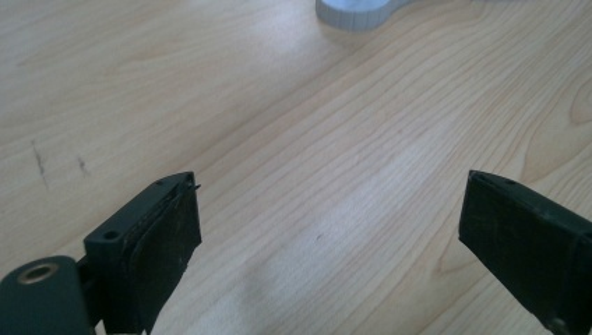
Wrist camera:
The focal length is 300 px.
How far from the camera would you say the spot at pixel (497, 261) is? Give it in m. 0.082 m
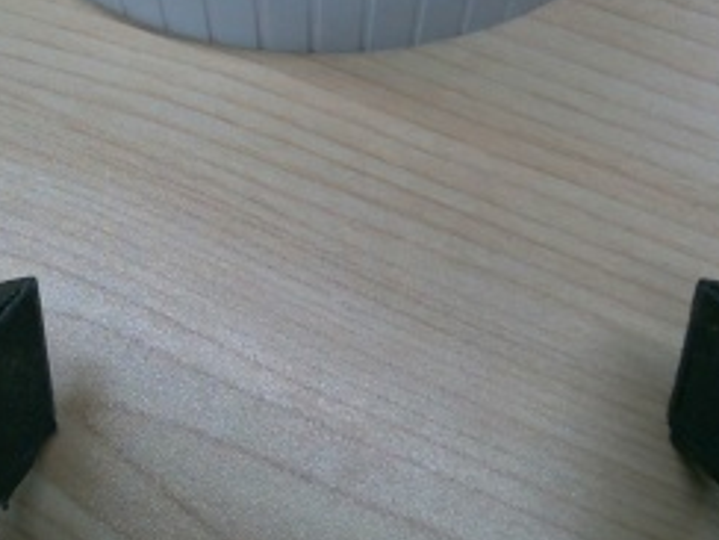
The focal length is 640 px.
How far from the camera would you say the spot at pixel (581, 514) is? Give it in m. 0.092 m
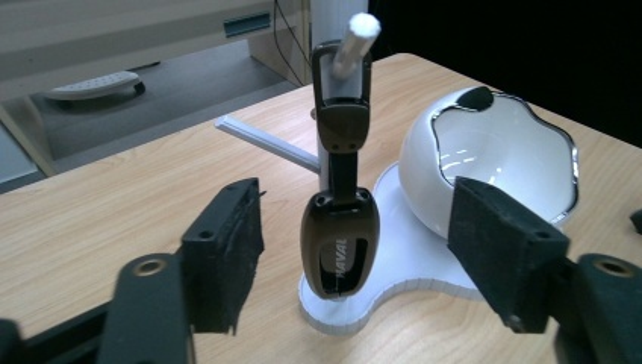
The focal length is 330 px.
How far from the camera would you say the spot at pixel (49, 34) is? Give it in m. 1.014 m
